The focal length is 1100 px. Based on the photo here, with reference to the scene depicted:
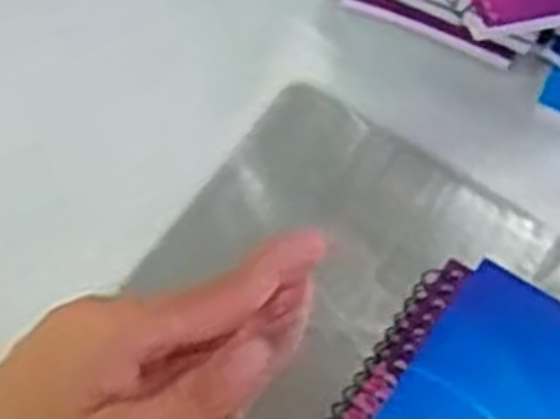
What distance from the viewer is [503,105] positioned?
1.531 feet

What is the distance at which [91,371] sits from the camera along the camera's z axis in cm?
32.9

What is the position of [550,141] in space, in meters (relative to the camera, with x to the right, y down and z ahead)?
(0.114, -0.029, 0.460)

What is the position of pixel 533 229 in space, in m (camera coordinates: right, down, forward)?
(0.101, 0.008, 0.436)

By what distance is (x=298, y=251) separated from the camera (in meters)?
0.369

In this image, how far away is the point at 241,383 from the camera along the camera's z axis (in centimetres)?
34.9

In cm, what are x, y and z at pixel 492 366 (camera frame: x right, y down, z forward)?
(6.6, 4.9, 34.5)

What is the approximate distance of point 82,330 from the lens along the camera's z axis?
13.27 inches

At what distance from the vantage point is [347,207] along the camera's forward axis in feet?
1.431

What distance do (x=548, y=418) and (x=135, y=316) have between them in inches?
5.09

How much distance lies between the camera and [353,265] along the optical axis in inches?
16.90

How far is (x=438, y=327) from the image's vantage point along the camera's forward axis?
1.160 feet

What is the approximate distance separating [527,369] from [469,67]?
0.170 m

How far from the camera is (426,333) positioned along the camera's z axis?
35.3 centimetres
